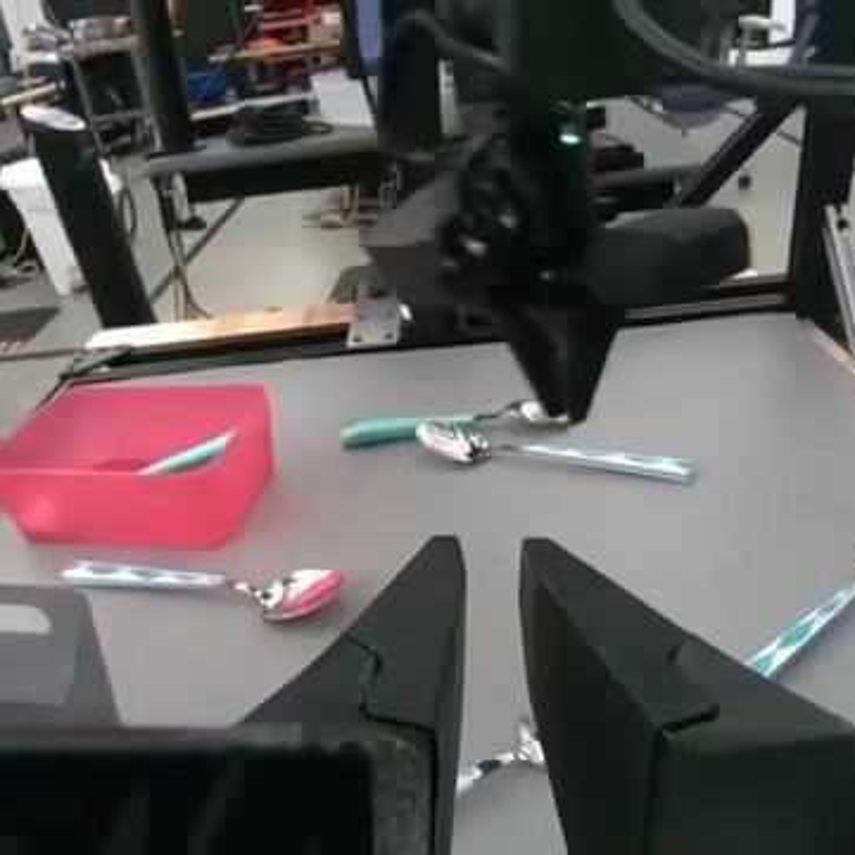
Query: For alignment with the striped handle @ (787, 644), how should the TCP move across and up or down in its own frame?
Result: right: 17.4 cm, down: 17.7 cm
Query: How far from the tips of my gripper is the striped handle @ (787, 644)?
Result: about 34.0 cm
